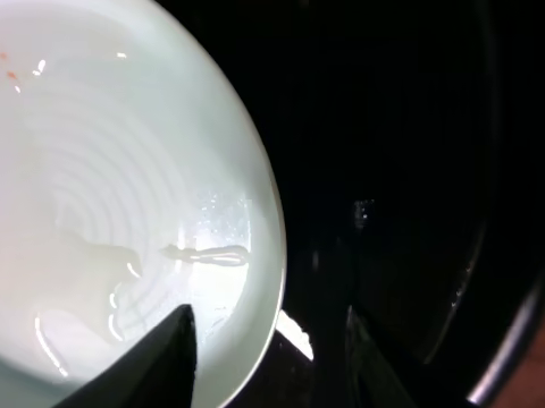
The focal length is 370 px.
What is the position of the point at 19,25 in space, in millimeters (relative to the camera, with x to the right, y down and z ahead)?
(-84, -60, 120)

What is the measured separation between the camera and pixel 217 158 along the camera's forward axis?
12.9cm

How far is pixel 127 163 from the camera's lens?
13.2cm

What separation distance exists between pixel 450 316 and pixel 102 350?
0.136 metres

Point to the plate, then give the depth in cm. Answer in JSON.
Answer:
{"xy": [78, 193], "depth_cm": 13.7}

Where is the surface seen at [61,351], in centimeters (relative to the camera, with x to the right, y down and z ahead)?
(-8.9, 6.2, 15.3)

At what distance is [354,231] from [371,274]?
18 millimetres

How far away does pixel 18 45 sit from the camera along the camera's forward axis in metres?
0.123

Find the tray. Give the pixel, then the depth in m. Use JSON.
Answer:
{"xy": [418, 170], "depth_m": 0.121}

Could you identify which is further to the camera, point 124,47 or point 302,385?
point 302,385

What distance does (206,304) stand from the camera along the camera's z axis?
13.8 centimetres

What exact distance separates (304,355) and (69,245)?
0.103m

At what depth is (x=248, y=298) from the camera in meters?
0.138

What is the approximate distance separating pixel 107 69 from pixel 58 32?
19 millimetres

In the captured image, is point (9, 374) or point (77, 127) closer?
point (77, 127)

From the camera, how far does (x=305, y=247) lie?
0.134 meters

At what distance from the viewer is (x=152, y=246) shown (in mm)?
139

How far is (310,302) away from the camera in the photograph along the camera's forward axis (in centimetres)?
14.0
